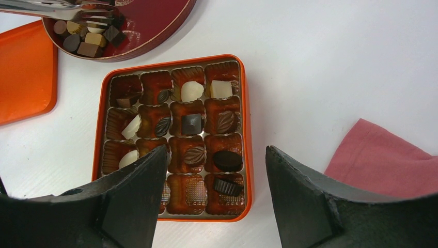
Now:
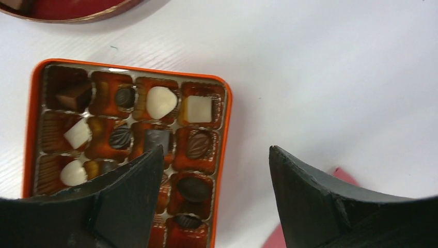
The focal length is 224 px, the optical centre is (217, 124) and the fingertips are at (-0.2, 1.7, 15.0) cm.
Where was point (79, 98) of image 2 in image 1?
[132, 99]
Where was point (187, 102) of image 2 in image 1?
[211, 86]
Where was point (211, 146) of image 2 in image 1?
[236, 120]
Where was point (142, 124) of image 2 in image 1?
[178, 110]
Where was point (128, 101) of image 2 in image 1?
[167, 97]
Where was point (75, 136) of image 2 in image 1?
[129, 130]
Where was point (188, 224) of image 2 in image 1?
[228, 190]
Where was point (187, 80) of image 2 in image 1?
[208, 64]
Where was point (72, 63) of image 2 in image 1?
[128, 71]
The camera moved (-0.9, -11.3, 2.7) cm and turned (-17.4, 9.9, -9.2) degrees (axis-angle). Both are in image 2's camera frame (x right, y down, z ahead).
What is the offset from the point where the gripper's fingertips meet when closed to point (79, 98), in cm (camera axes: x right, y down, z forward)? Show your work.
Match in image 1: (132, 99)
Lens distortion: small
Corrected for the turn = (132, 99) rotated by (17.4, -9.9, 9.2) degrees = (85, -1)
Disparity in y = -1 - 98 = -99 px
Pixels from centre = -1 - 124 = -125 px
Depth = (focal length * move down - pixels from centre * move ahead) / disparity = (224 * (-11.3) - (-125) * 2.7) / (-99) = (-2531.2 - (-337.5)) / (-99) = -2193.7 / (-99) = 22.2 cm
Right of the camera: about -13.9 cm
Down from the camera: about -2.6 cm
Offset = (right, down, depth) - fingertips = (-13.9, -2.6, 22.2) - (-0.2, 1.7, 15.0) = (-13.7, -4.3, 7.2) cm
Is that point where the fingertips would close? no
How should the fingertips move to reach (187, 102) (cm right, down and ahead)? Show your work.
Match in image 1: (211, 86)
Lens distortion: small
Corrected for the turn = (211, 86) rotated by (17.4, -9.9, 9.2) degrees = (182, 4)
Disparity in y = 4 - 102 = -98 px
Pixels from centre = 4 - 124 = -120 px
Depth = (focal length * move down - pixels from centre * move ahead) / disparity = (224 * (-11.3) - (-120) * 2.7) / (-98) = (-2531.2 - (-324)) / (-98) = -2207.2 / (-98) = 22.5 cm
Right of the camera = (x - centre x) * depth / focal length = (187 - 217) * 22.5 / 224 = -3.0 cm
Down from the camera = (y - centre y) * depth / focal length = (102 - 124) * 22.5 / 224 = -2.2 cm
Offset = (right, down, depth) - fingertips = (-3.0, -2.2, 22.5) - (-0.2, 1.7, 15.0) = (-2.8, -3.9, 7.5) cm
Is that point where the fingertips would close? no
